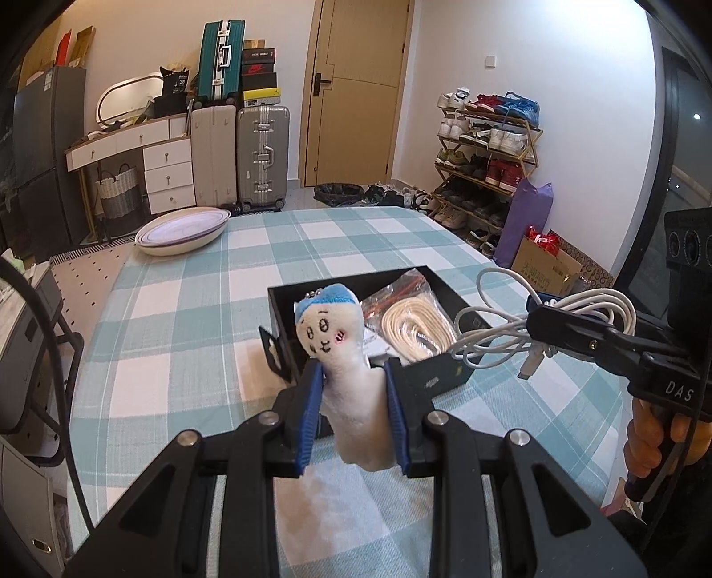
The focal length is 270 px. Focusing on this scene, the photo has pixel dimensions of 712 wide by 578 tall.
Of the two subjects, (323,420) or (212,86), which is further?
(212,86)

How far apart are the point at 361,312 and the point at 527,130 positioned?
1561mm

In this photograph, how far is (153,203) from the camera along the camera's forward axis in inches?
55.15

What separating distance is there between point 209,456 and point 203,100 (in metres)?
1.942

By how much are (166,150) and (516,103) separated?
209.3 cm

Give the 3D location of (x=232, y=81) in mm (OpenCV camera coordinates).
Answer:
(-774, -1355, 1197)

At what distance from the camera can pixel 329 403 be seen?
0.381 ft

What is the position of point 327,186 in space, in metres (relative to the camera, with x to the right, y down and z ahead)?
(-0.145, -0.584, 1.372)

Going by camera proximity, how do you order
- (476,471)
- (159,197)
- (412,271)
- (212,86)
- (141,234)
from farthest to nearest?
(159,197), (212,86), (141,234), (412,271), (476,471)

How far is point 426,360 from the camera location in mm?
189

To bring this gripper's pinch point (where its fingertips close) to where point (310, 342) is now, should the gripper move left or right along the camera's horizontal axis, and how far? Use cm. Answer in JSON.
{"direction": "left", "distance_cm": 2.0}

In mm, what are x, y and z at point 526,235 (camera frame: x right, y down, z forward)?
(888, -308, 1186)

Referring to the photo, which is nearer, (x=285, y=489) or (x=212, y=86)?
(x=285, y=489)

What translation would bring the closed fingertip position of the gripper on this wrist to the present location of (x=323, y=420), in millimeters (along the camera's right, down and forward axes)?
(-22, 56, 51)

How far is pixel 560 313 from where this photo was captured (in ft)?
0.359

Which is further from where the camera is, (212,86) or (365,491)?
(212,86)

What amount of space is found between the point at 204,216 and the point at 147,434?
0.449 meters

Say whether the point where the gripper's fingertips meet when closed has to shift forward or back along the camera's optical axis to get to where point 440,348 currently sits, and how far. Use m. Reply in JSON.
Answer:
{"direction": "forward", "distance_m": 0.106}

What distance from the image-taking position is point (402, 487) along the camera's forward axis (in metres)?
0.172

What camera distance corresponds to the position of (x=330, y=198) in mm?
1213

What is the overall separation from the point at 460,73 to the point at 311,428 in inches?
92.06

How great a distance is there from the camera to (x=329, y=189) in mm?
1365

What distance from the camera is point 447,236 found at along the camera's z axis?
579 millimetres

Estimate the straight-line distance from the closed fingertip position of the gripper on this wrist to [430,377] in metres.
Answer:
0.107

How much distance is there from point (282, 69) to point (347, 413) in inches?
94.13

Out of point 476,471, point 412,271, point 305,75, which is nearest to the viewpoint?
point 476,471

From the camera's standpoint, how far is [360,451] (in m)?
0.104
